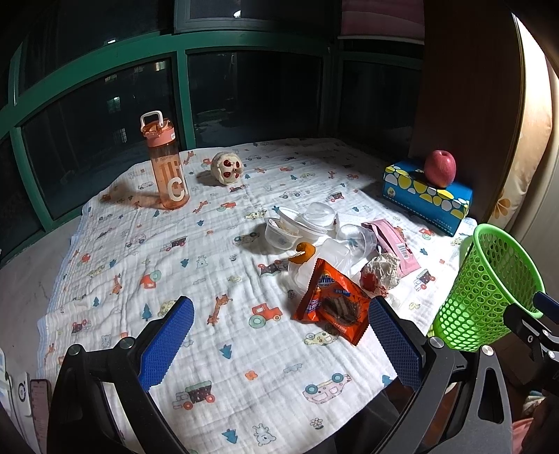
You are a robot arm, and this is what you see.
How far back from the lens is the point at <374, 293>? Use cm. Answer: 24.7
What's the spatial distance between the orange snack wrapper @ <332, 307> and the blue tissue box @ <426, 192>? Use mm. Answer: 348
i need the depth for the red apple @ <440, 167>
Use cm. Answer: 34.8
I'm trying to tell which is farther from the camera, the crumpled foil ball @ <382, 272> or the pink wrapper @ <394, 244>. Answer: pink wrapper
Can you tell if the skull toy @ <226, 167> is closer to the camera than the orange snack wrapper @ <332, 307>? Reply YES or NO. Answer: NO.
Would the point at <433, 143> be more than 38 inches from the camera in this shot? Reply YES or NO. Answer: NO.
